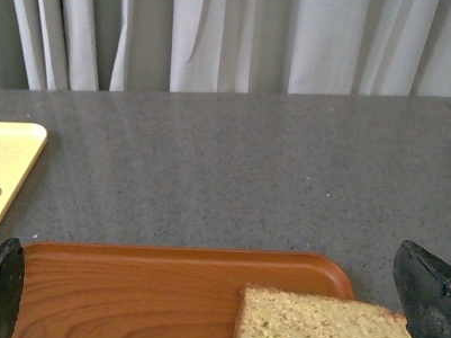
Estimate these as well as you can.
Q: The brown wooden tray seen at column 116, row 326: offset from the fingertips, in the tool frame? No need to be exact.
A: 5 cm to the left; 23 cm down; 16 cm forward
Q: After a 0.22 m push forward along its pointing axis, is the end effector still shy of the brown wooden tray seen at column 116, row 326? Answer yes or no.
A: no
